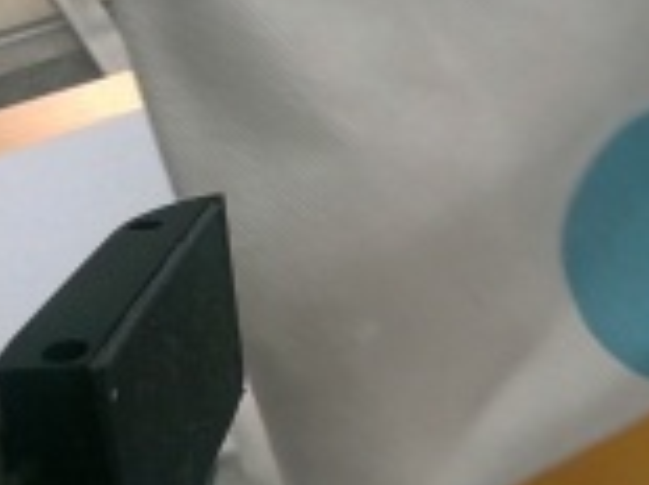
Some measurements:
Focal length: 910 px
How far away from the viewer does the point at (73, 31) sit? Approximately 172.9 centimeters.
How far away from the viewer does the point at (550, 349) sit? Approximately 16.7 centimeters.
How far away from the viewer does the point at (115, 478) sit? Approximately 7.8 centimeters.
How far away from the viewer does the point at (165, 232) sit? Approximately 10.1 centimeters.
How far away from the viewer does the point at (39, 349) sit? Approximately 7.8 centimeters.
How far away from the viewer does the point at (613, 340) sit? Approximately 16.6 centimeters.
